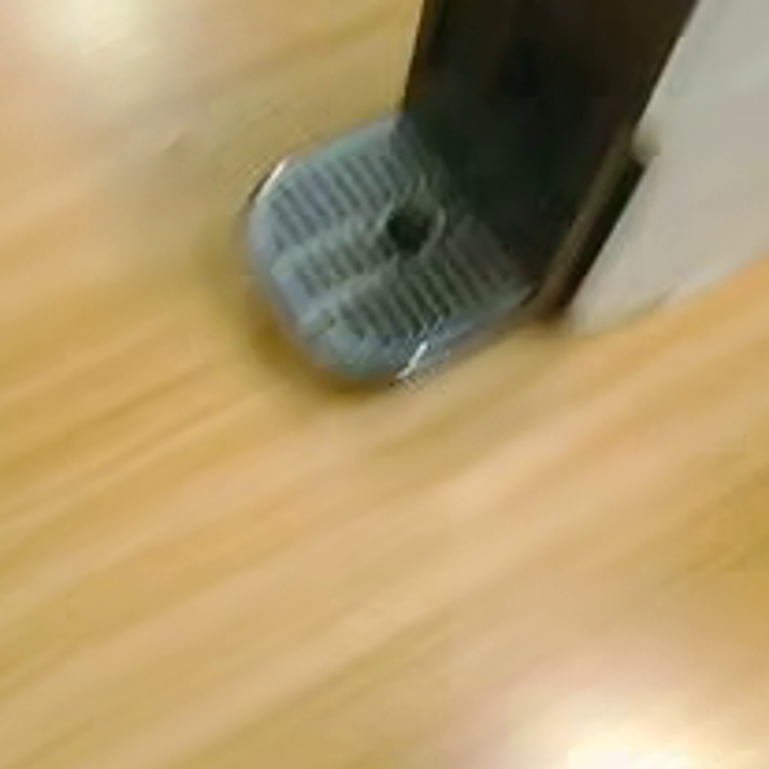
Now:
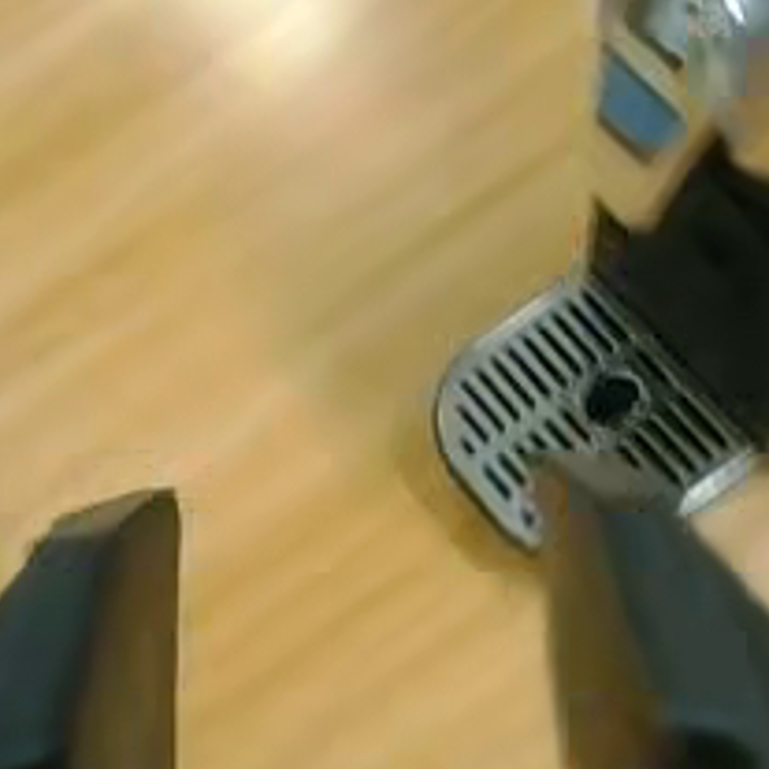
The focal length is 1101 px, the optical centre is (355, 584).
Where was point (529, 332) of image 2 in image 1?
[336, 158]
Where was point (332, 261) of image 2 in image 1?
[152, 72]
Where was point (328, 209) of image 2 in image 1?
[155, 25]
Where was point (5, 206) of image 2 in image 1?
out of view
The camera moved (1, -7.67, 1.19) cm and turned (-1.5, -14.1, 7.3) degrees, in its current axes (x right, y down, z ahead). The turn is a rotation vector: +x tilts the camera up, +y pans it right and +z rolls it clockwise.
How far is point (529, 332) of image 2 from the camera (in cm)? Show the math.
Match in image 1: (336, 158)
Lens distortion: small
With the camera's turn undone = (336, 158) rotated by (1.5, 14.1, -7.3) degrees = (553, 104)
Parallax in y = 104 - 332 = -228 px
Pixels from centre = 104 - 584 = -480 px
Depth = (focal length * move down - pixels from centre * move ahead) / parallax = (1101 * (-7.67) - (-480) * 1.19) / (-228) = (-8444.67 - (-571.2)) / (-228) = -7873.47 / (-228) = 34.5 cm
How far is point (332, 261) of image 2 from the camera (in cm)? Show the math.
Match in image 1: (152, 72)
Lens distortion: small
With the camera's turn undone = (152, 72) rotated by (1.5, 14.1, -7.3) degrees = (359, 61)
Parallax in y = 61 - 261 = -200 px
Pixels from centre = 61 - 584 = -523 px
Depth = (focal length * move down - pixels from centre * move ahead) / parallax = (1101 * (-7.67) - (-523) * 1.19) / (-200) = (-8444.67 - (-622.37)) / (-200) = -7822.3 / (-200) = 39.1 cm
